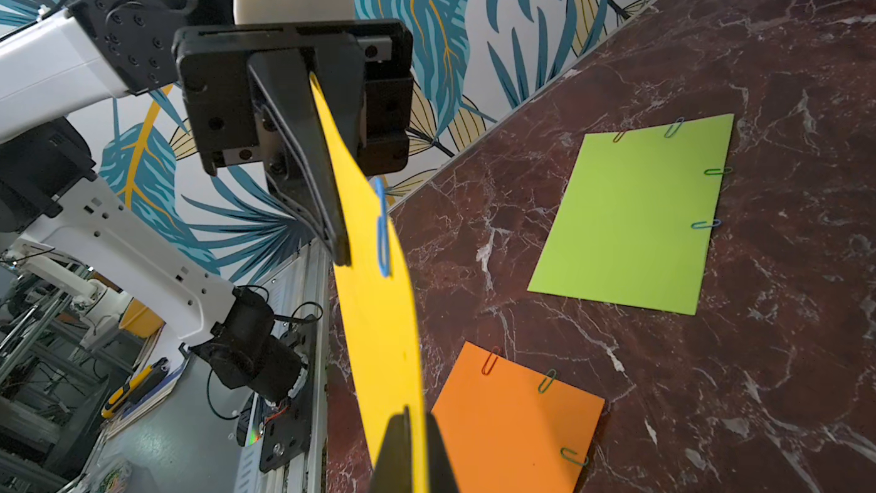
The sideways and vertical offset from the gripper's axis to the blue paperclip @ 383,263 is 0.6 cm to the left and 3.2 cm up.
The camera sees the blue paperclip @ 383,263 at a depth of 9.6 cm.
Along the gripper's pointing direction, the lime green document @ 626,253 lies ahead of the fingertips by 26.5 cm.
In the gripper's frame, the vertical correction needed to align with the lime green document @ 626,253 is 13.2 cm down.
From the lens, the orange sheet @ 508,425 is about 35.2 cm away.
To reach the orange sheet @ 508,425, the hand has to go right.
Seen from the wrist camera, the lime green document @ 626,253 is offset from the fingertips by 19.8 cm to the right.
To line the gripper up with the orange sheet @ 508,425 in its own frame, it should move 8.2 cm to the right and 23.0 cm down.
